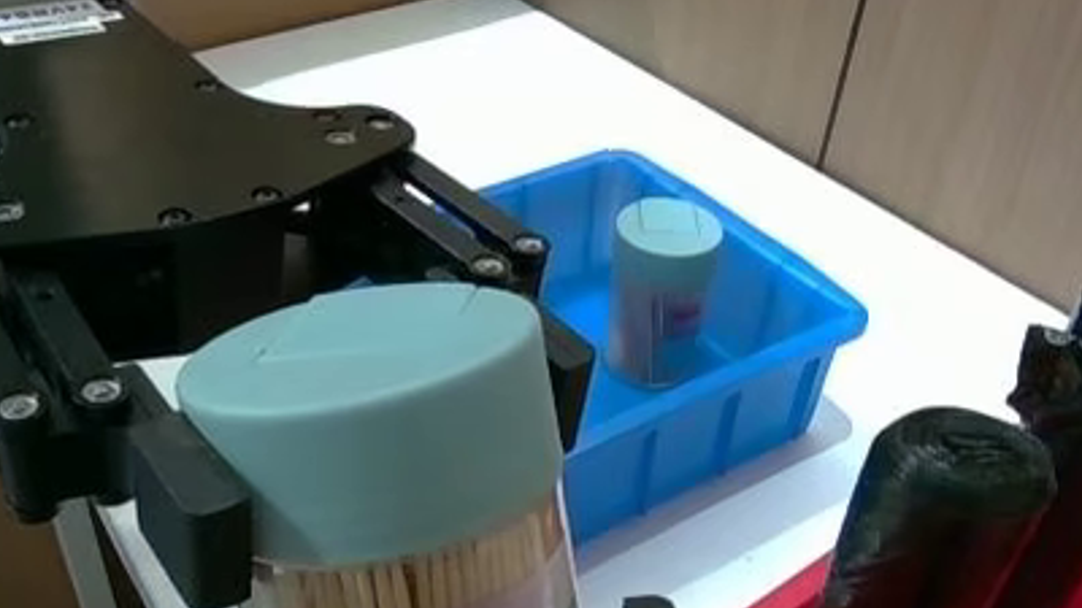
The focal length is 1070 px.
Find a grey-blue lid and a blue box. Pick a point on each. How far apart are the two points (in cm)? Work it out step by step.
Grey-blue lid: pixel (385, 414), depth ≈ 12.3 cm
Blue box: pixel (780, 314), depth ≈ 50.5 cm
Gap across the image ≈ 17.2 cm
Depth gap = 50.5 - 12.3 = 38.2 cm
Total distance = √(gap across the image² + depth gap²) = √(17.2² + 38.2²) = 41.9 cm
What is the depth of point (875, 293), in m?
0.597
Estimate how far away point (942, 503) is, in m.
0.264
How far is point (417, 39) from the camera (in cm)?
84.6
